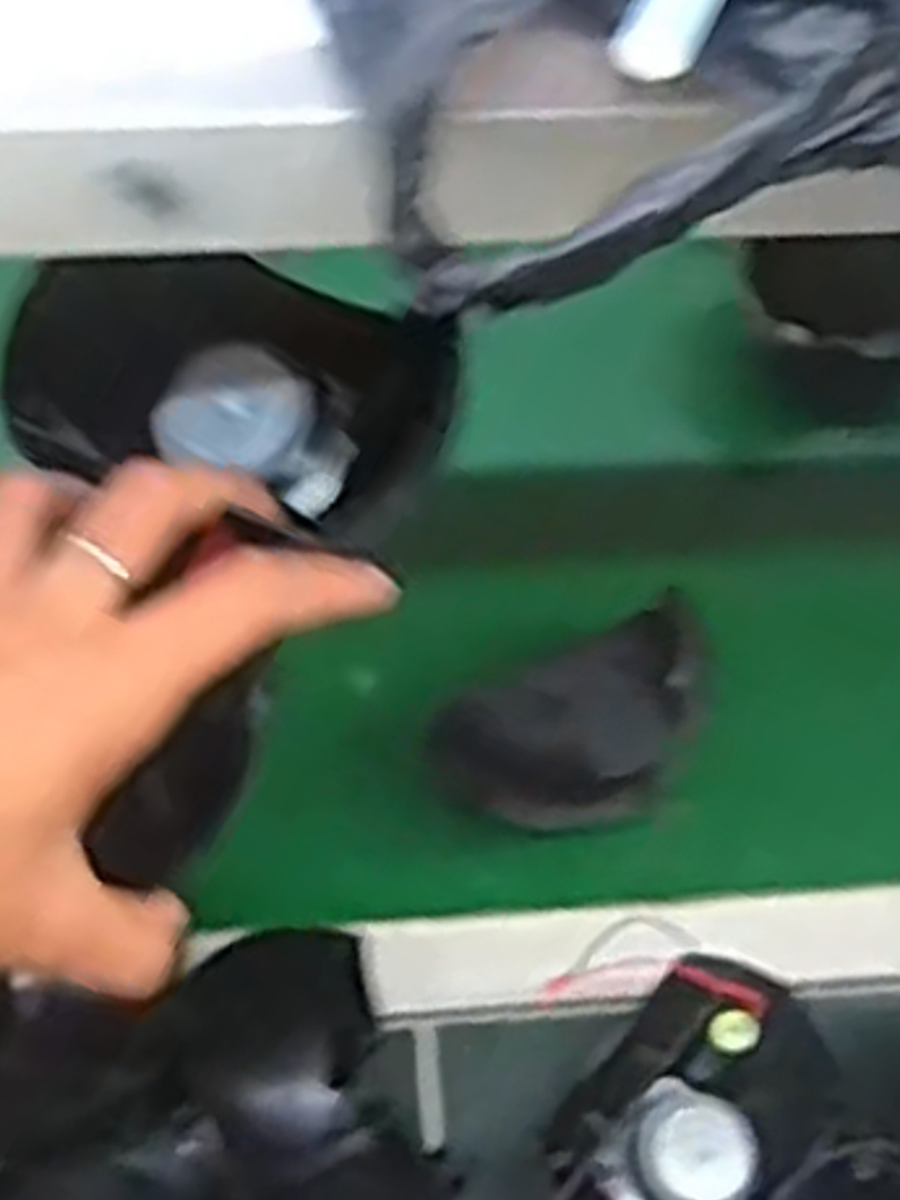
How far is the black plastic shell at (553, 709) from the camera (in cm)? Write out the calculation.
Opposite edges: (438, 779), (705, 649)
Actual span ≈ 12.7 cm
Span in pixels = sqrt((705 - 438)^2 + (779 - 649)^2) = 297 px
Focal length ≈ 1730 px
Distance = focal length * actual span / span in pixels = 1730 * 12.7 / 297 = 74.0 cm
